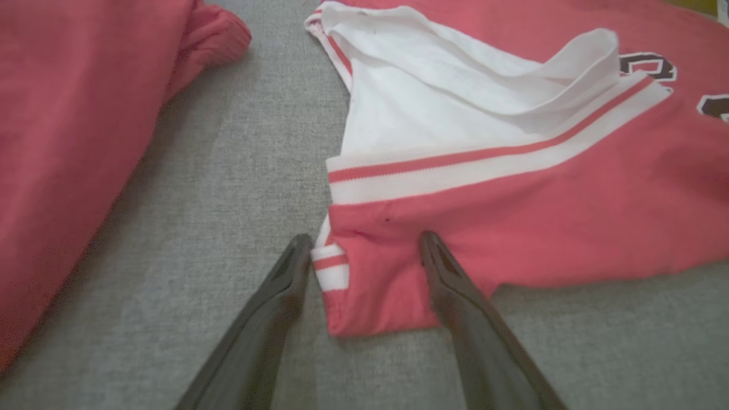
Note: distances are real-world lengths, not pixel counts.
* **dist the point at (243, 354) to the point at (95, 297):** 62 mm
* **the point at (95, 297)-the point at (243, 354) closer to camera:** the point at (243, 354)
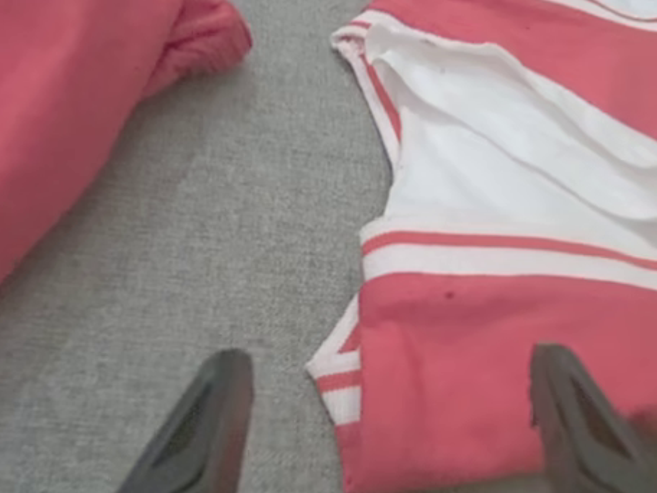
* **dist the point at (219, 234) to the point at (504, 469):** 87 mm
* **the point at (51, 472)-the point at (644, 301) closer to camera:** the point at (51, 472)
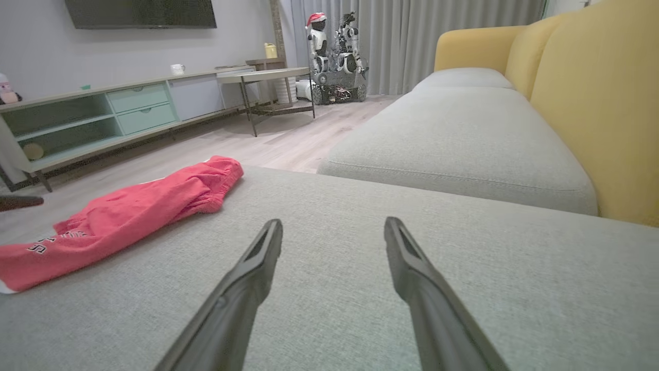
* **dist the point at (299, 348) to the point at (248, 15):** 3690 mm
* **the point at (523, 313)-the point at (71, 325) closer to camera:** the point at (523, 313)
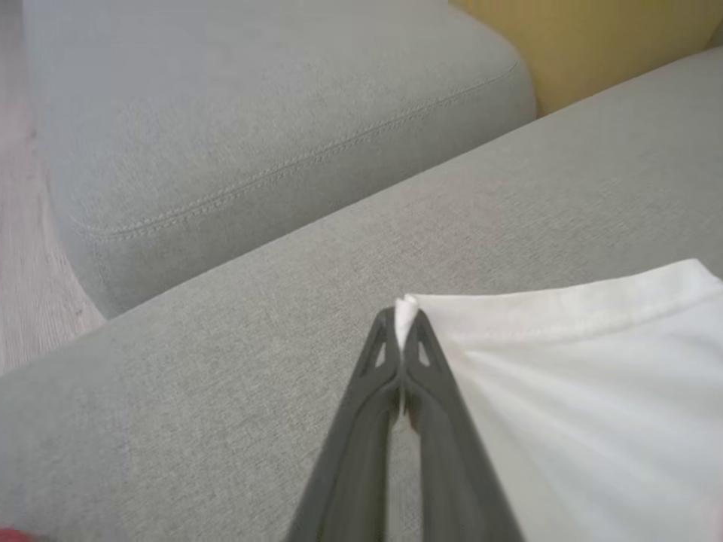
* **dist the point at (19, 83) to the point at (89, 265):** 1347 mm
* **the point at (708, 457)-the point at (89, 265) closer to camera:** the point at (708, 457)
